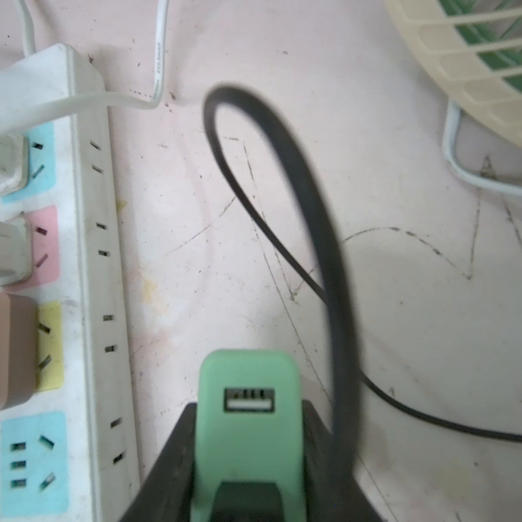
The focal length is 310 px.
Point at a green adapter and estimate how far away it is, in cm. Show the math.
Pixel: (250, 418)
Edge pixels: (195, 435), (302, 435)
Apparent size = 302 − 195 = 107 px
Physical size ≈ 2.6 cm
Depth = focal length × physical size / apparent size = 310 × 2.6 / 107 = 7.5 cm
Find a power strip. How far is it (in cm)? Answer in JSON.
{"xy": [63, 441], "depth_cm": 12.1}
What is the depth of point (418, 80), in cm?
14.3
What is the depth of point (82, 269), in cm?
13.6
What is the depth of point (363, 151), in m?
0.143
